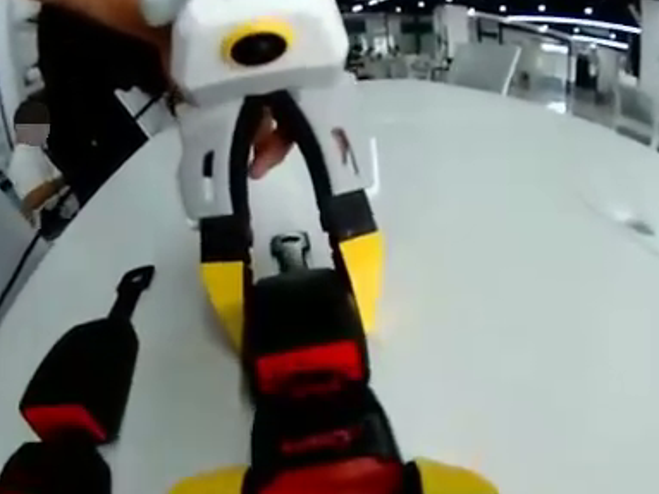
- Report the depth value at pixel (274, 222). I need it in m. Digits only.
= 0.305
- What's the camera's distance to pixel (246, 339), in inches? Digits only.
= 6.0
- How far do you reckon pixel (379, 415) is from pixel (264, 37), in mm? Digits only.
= 138
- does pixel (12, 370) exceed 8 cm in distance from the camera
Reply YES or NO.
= YES
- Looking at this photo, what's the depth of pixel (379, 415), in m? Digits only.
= 0.109
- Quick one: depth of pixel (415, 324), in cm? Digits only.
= 18.6
